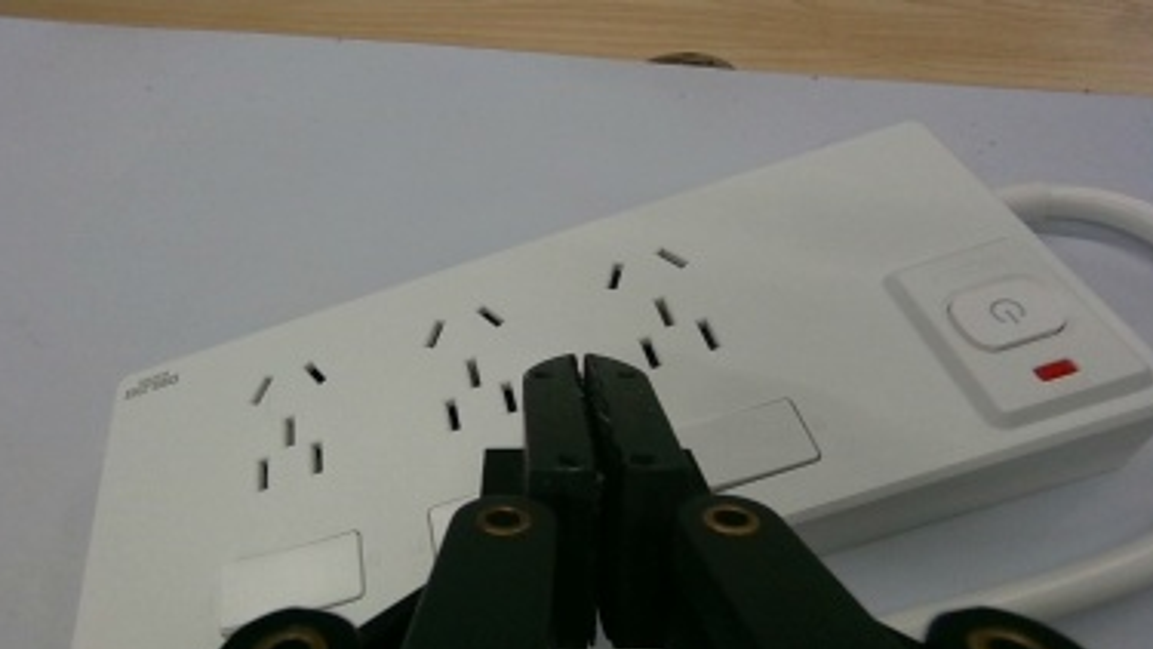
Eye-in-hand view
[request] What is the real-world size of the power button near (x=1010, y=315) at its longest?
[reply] Approximately 2.0cm.
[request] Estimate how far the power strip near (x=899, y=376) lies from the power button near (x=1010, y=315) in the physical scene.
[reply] Straight line: 2.3cm.
